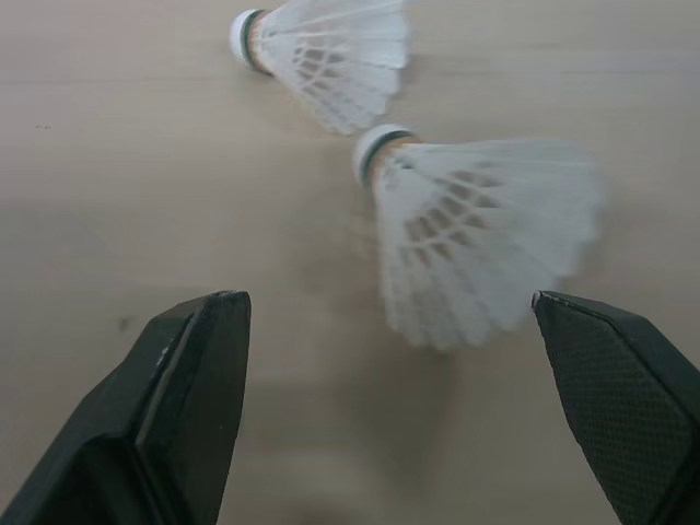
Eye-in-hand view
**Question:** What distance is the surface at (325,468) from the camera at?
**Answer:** 9.9 cm

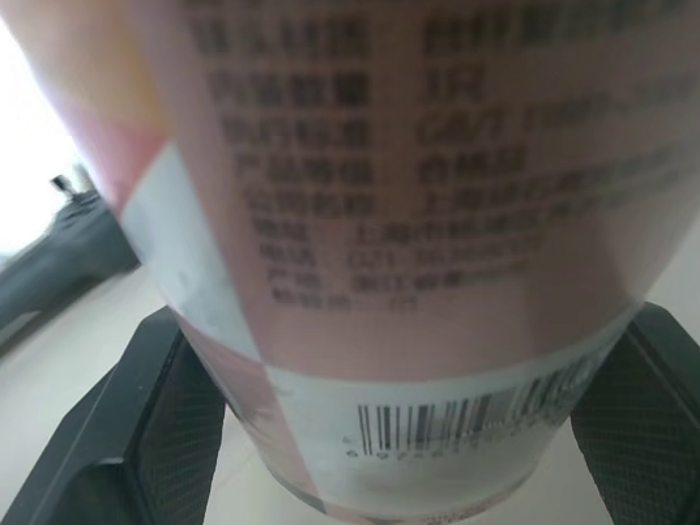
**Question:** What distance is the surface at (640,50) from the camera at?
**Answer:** 3.7 cm

